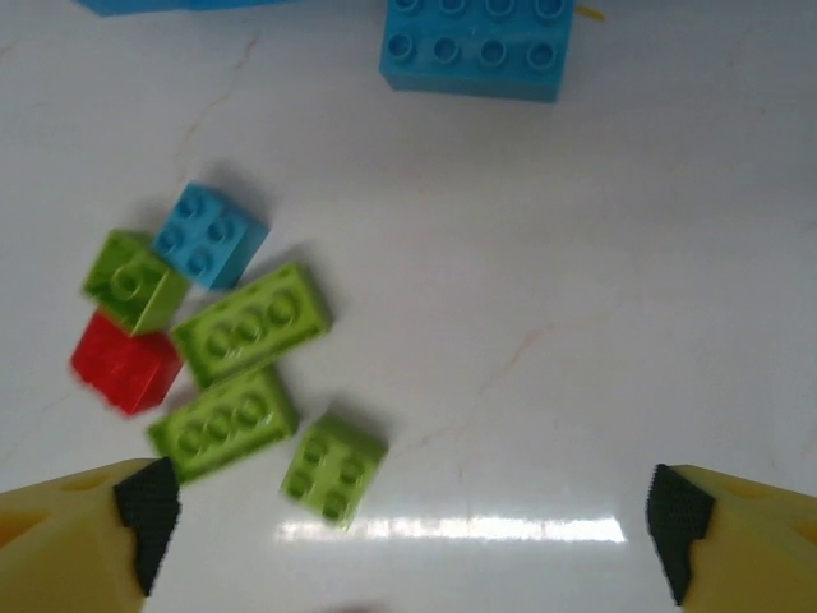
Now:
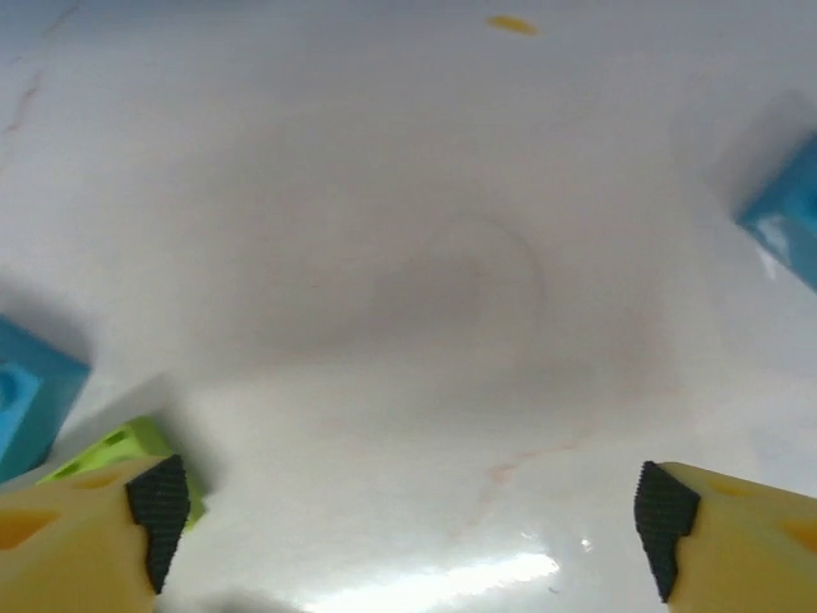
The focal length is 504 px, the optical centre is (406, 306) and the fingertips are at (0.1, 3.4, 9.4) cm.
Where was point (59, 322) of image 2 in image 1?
[250, 192]
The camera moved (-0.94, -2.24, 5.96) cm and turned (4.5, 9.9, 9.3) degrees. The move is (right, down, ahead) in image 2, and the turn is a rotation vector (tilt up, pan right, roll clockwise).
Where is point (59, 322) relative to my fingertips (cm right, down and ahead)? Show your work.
Same point in image 1: (250, 192)
Lens distortion: small
With the camera's turn undone = (250, 192) rotated by (-4.5, -9.9, -9.3) degrees = (137, 261)
Parallax in x = 137 - 59 = 78 px
Pixels from centre = 137 - 406 = -269 px
Depth = (focal length × move right - pixels from centre × move ahead) / parallax = (504 × (-0.94) - (-269) × 5.96) / 78 = (-473.76 - (-1603.24)) / 78 = 1129.48 / 78 = 14.5 cm
Right of the camera = (x - centre x) × depth / focal length = (59 - 406) × 14.5 / 504 = -10.0 cm
Down from the camera = (y - centre y) × depth / focal length = (322 - 306) × 14.5 / 504 = 0.5 cm
From the fingertips = (right, down, depth) - fingertips = (-10.0, 0.5, 14.5) - (0.1, 3.4, 9.4) = (-10.1, -2.9, 5.1) cm
Would closing now pinch that exact spot? no
